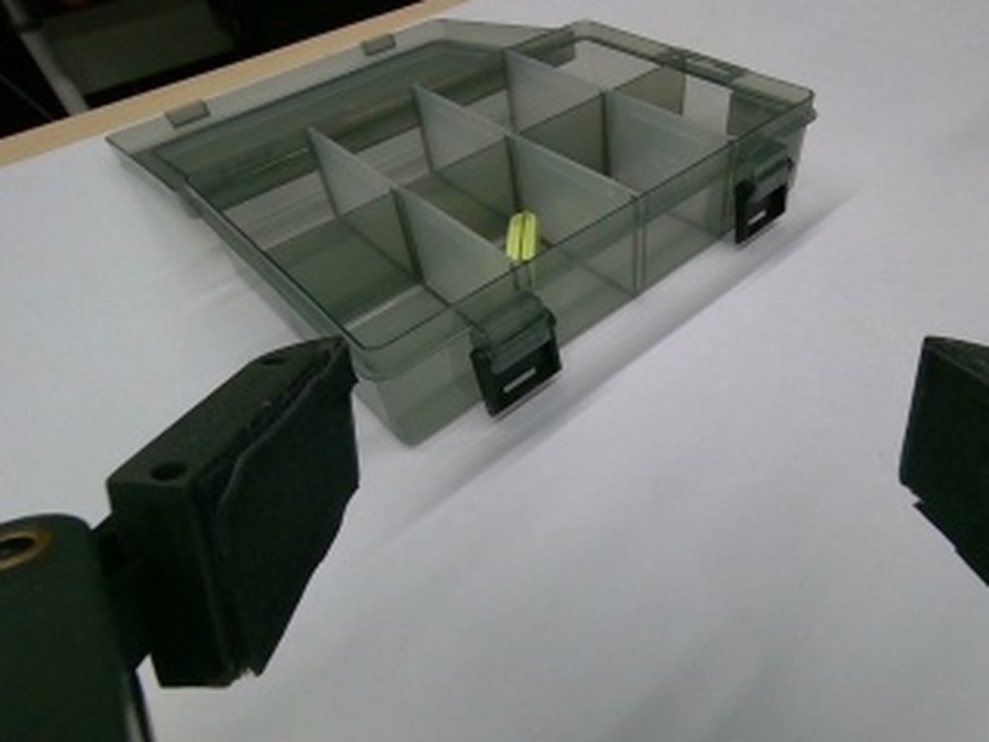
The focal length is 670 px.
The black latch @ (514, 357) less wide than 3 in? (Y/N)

Y.

